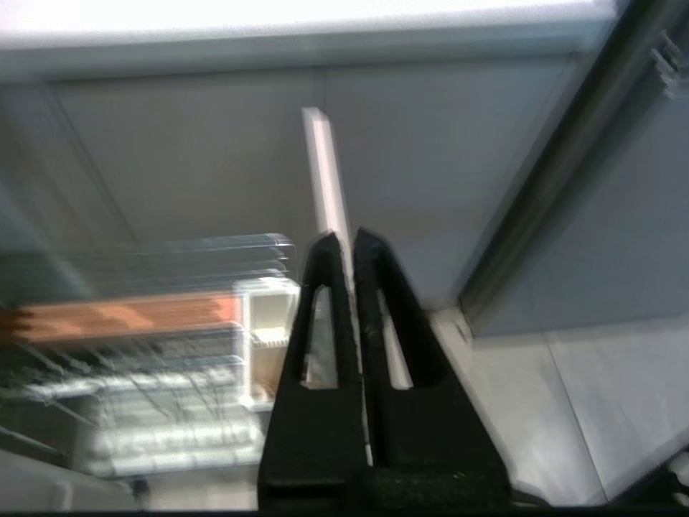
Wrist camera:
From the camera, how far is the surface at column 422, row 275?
Somewhere near 105.0 cm.
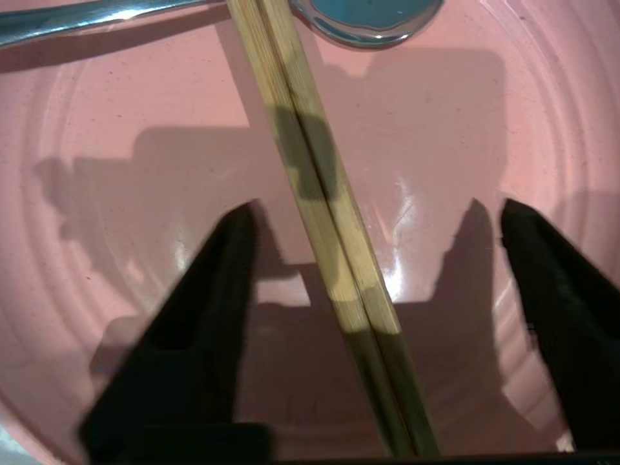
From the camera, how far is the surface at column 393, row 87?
Somewhere near 12.9 cm.
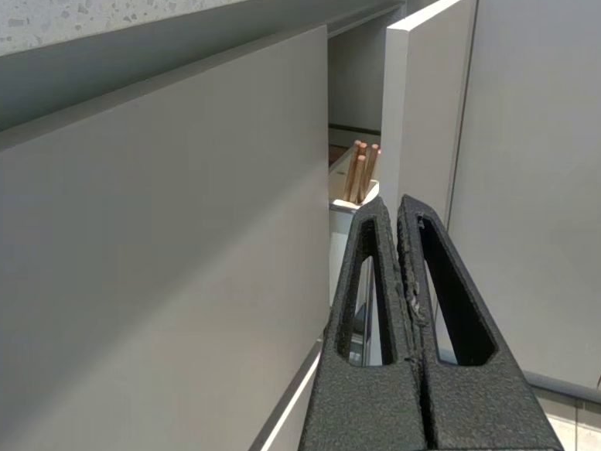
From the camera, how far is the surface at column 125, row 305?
Somewhere near 27.4 cm.
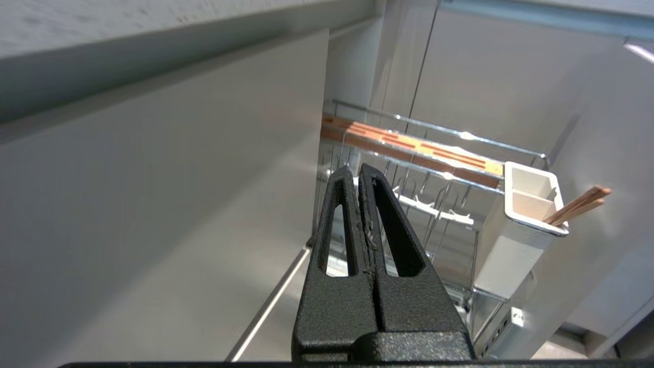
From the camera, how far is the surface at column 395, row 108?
Somewhere near 75.1 cm.
